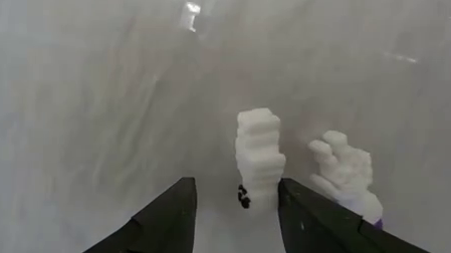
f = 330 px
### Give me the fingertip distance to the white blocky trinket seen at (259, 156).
0.8 inches

